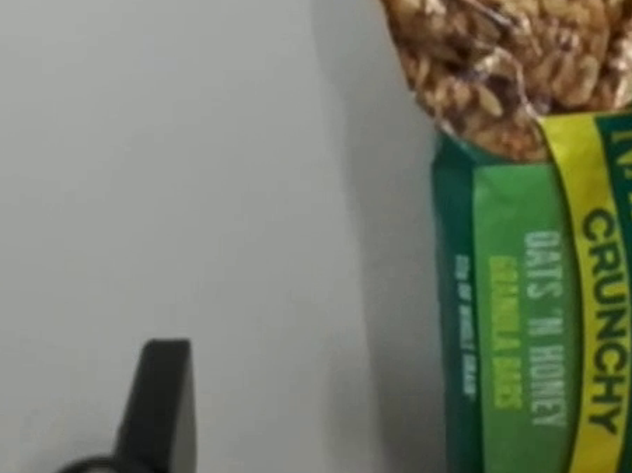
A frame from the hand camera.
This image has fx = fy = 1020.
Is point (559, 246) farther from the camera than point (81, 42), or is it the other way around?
point (81, 42)
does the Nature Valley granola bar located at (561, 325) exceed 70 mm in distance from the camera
yep
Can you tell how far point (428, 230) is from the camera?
about 183 mm
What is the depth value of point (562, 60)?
about 149 mm
